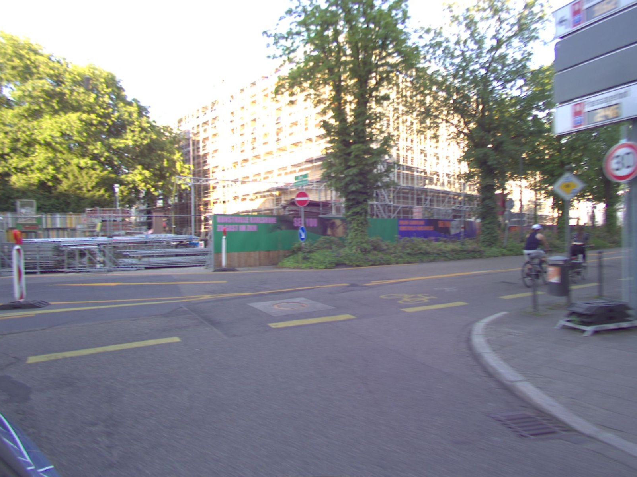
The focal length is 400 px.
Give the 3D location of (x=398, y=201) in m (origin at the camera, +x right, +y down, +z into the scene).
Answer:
(8.75, -3.92, 43.16)

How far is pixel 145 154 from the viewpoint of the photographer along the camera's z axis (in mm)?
44422

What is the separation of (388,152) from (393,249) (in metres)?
4.37

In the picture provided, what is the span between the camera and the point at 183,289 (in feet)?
32.6

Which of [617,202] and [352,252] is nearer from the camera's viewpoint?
[352,252]

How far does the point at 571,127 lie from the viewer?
6746 millimetres

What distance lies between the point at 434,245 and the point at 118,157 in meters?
36.6

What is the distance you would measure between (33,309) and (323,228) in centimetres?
1253

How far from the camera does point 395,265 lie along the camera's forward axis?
16.2 m

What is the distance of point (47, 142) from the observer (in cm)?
3480

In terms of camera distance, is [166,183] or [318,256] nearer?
[318,256]

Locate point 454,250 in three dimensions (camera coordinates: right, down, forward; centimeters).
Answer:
(648, 54, 1866)

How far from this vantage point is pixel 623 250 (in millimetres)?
28055

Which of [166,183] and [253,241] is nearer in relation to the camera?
[253,241]

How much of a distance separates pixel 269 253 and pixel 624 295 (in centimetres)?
1193

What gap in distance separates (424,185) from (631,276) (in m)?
34.6

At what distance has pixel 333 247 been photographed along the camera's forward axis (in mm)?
16522

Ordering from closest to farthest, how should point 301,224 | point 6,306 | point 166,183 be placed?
point 6,306 → point 301,224 → point 166,183

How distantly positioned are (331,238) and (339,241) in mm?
578

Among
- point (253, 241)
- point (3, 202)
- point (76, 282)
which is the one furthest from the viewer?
point (3, 202)

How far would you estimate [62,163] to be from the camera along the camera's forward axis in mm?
36470

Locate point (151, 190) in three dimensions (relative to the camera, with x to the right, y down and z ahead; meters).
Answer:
(-17.84, -4.98, 42.82)

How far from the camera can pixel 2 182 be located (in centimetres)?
3391
